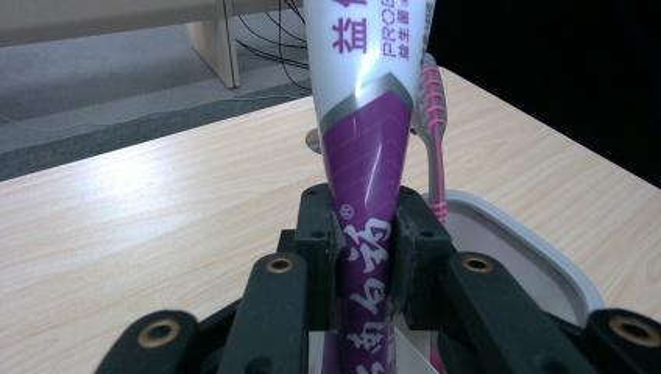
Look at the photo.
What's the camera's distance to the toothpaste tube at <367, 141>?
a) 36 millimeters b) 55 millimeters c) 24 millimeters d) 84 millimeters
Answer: d) 84 millimeters
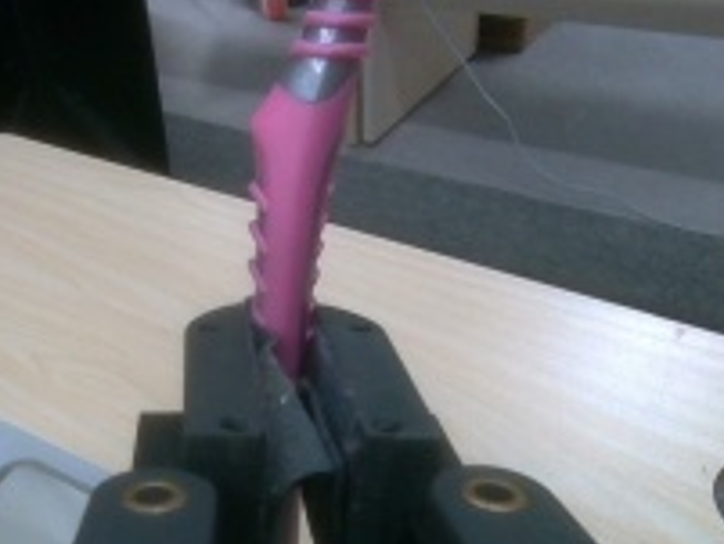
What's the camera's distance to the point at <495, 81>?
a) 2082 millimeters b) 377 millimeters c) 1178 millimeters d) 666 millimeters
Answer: a) 2082 millimeters
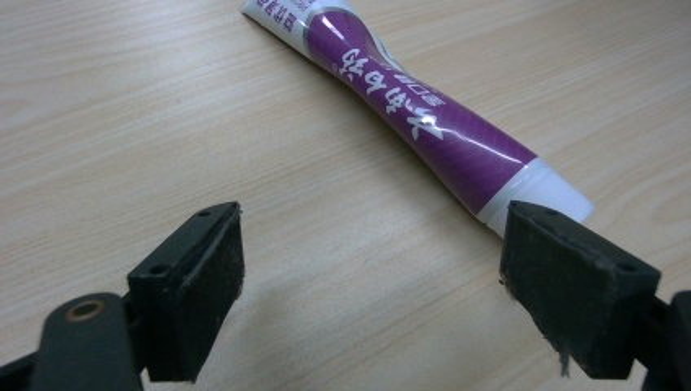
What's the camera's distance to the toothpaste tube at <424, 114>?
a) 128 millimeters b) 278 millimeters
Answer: a) 128 millimeters
